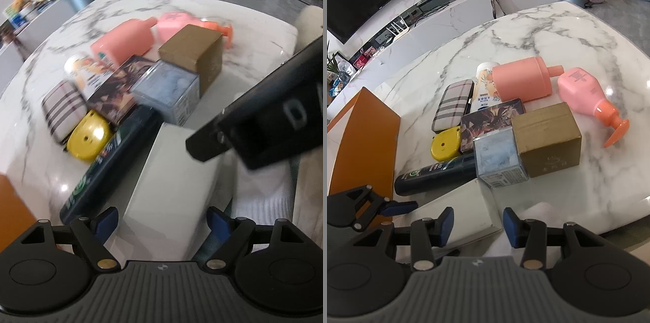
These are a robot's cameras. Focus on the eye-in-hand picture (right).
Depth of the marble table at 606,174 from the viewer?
170 mm

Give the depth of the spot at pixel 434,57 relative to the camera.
448 mm

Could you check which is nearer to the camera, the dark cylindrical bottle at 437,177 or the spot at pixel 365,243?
The spot at pixel 365,243

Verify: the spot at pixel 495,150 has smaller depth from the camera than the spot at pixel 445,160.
Yes

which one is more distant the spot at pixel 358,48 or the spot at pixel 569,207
The spot at pixel 358,48

